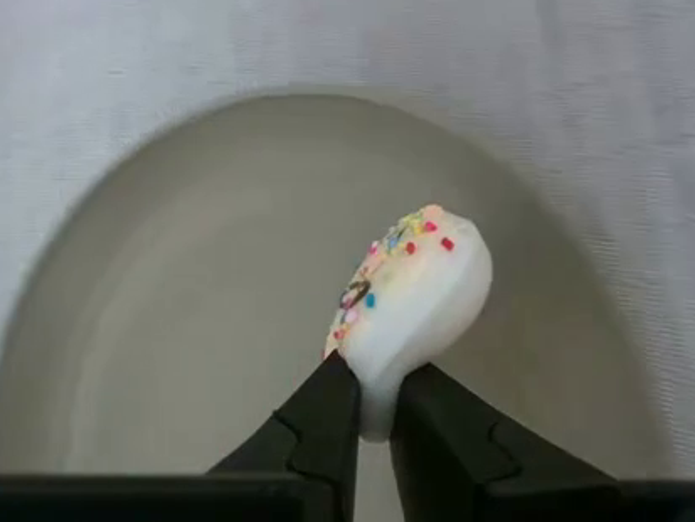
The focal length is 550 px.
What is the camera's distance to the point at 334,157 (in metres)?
0.161

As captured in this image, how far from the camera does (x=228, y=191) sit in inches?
6.98

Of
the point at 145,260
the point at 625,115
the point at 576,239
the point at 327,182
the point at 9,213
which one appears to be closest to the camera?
the point at 576,239

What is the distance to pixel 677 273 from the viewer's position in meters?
0.130

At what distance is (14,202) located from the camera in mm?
238

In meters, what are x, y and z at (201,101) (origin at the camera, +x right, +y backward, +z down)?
(-0.055, -0.206, -0.060)

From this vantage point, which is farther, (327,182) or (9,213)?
(9,213)

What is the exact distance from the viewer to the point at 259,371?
16.3 centimetres

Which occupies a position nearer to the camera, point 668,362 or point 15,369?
point 668,362

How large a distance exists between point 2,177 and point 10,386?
0.374 ft

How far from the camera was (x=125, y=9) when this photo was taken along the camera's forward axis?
0.777 feet

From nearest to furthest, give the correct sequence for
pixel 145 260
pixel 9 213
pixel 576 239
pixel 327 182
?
pixel 576 239, pixel 327 182, pixel 145 260, pixel 9 213

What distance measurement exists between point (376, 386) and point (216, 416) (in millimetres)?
92

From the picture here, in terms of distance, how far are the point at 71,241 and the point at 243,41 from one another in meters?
0.096

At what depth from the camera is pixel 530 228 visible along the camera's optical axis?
0.128 metres

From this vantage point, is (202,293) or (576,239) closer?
(576,239)

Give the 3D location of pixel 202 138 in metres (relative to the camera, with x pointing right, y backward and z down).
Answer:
(-0.046, -0.172, -0.038)

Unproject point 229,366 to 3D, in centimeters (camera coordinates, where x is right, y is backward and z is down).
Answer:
(-3.7, -16.7, 3.3)

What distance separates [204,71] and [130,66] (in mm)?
42

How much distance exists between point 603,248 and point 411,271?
68mm

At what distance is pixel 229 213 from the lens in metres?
0.177

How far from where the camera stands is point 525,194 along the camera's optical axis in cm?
12.9

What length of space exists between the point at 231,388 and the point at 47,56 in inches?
7.58
